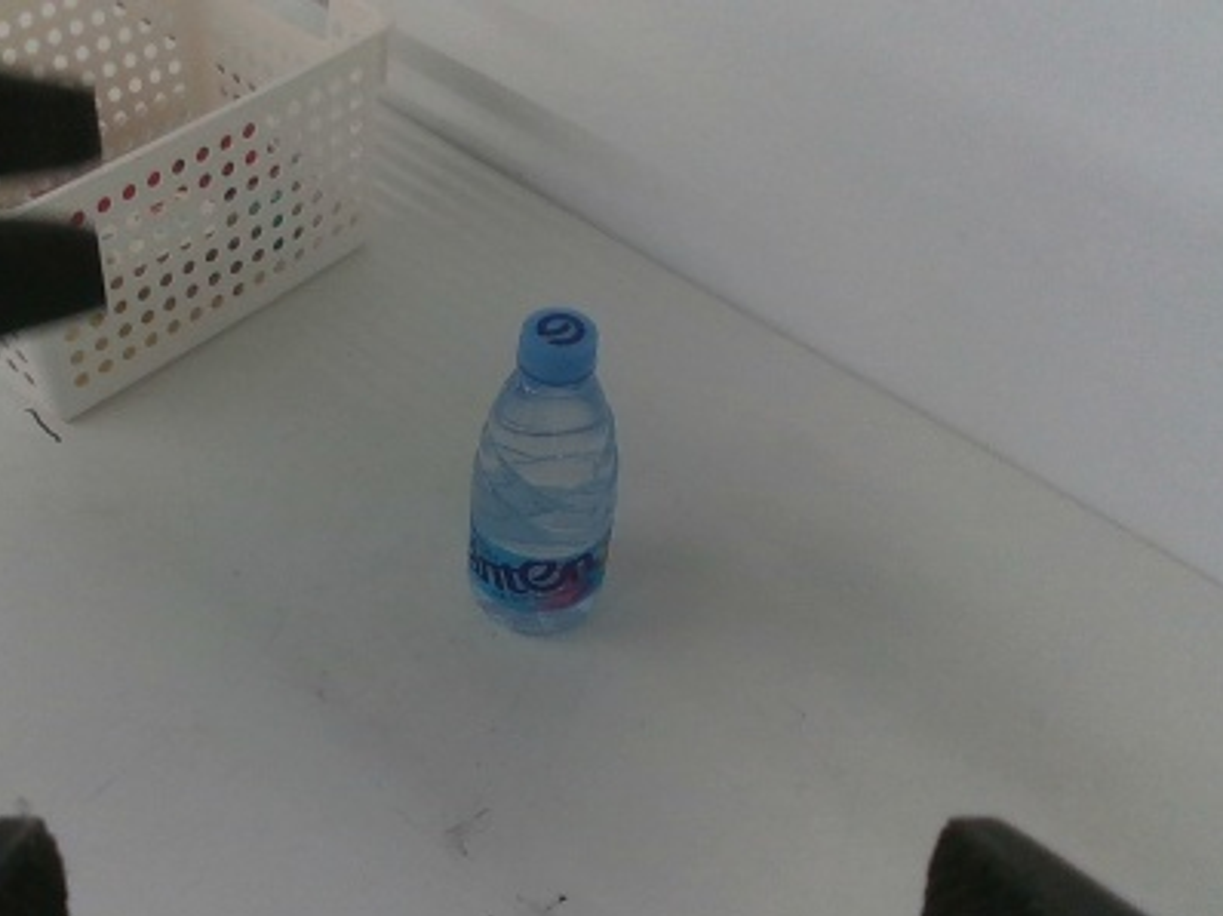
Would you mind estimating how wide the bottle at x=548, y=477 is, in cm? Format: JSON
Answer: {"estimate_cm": 6.2}
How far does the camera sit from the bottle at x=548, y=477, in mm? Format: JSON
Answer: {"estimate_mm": 582}
